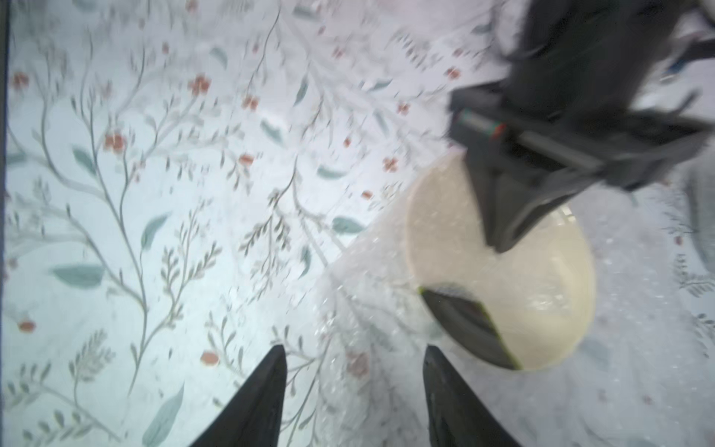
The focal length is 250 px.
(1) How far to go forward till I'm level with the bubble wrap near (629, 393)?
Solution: Approximately 0.050 metres
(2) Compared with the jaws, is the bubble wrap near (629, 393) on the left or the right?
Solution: Right
